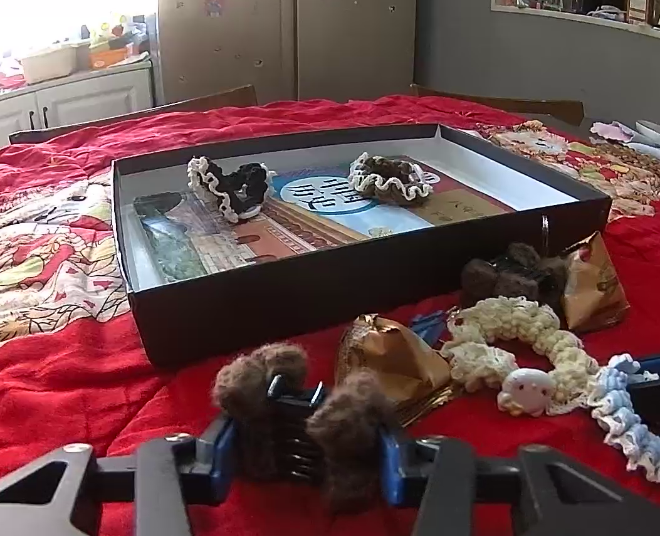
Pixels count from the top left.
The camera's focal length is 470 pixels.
(1) Which is the more distant of the point at (214, 432) and the point at (332, 365)?
Solution: The point at (332, 365)
(2) Which is the more distant of the point at (320, 180) and the point at (93, 140)?
Solution: The point at (93, 140)
(3) Which is the more distant of the point at (54, 87) and the point at (43, 475)?
Solution: The point at (54, 87)
